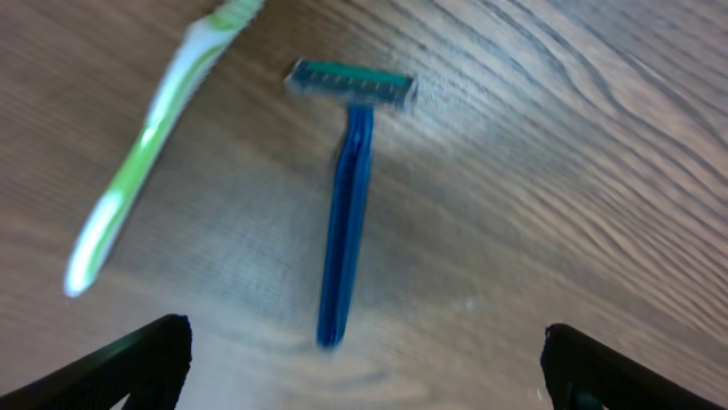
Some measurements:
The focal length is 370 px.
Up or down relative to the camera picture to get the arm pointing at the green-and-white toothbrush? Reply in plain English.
Needs to go up.
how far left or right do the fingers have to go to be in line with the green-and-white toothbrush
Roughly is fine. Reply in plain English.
Something like 46 mm left.
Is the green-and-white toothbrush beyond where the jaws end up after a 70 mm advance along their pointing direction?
no
